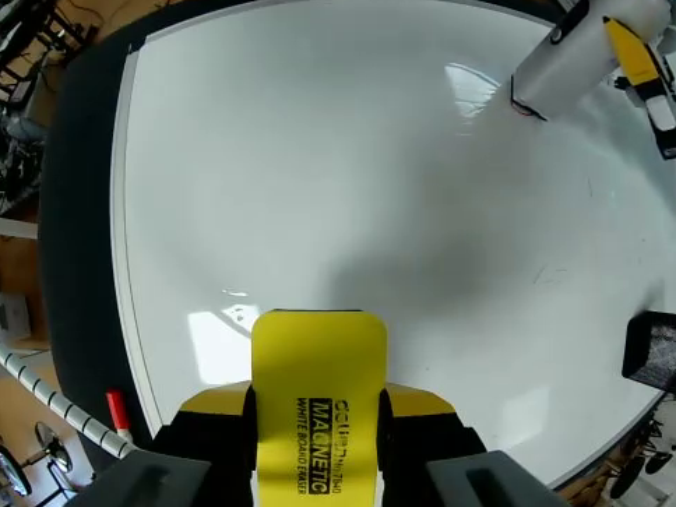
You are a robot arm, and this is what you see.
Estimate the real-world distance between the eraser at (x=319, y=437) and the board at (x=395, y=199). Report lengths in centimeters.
The actual distance between the eraser at (x=319, y=437) and the board at (x=395, y=199) is close to 16.3 centimeters.
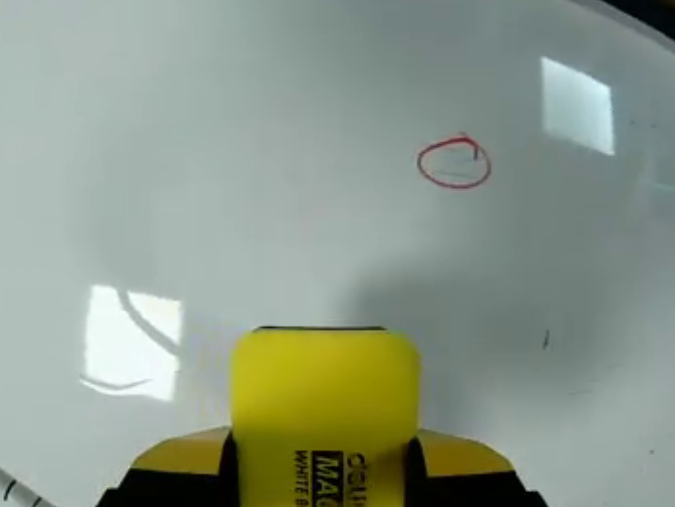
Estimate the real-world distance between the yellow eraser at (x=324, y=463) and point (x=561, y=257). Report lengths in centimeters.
The actual distance between the yellow eraser at (x=324, y=463) and point (x=561, y=257) is close to 17.3 centimeters.
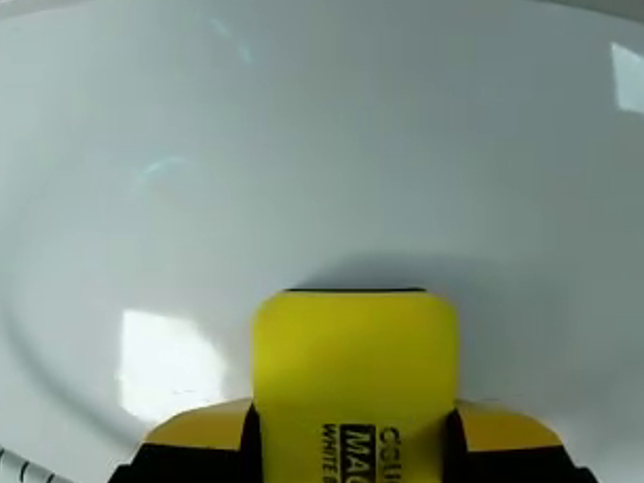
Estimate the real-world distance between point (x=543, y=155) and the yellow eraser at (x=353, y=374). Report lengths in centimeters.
The actual distance between point (x=543, y=155) and the yellow eraser at (x=353, y=374) is close to 8.8 centimeters.
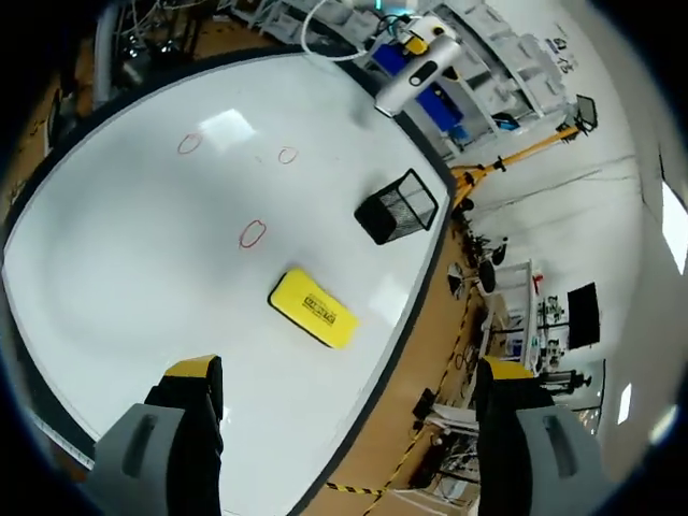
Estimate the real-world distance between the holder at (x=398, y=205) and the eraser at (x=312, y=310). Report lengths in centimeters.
The actual distance between the holder at (x=398, y=205) and the eraser at (x=312, y=310) is close to 17.7 centimeters.
